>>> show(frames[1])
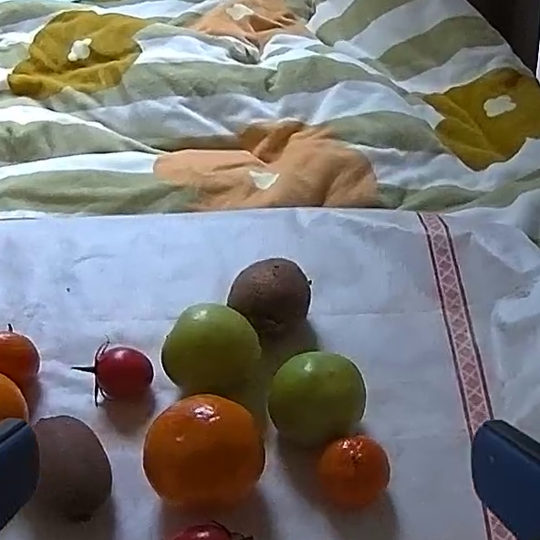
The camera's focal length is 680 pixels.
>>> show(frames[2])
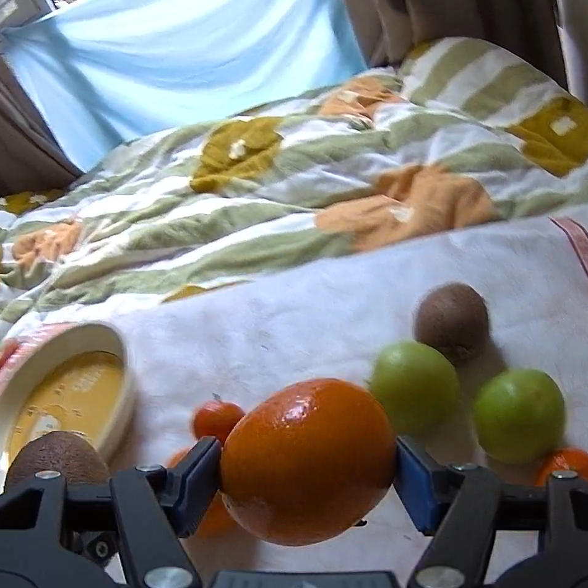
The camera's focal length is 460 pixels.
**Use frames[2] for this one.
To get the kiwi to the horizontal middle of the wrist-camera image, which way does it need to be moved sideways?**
left

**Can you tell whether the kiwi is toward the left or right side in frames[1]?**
left

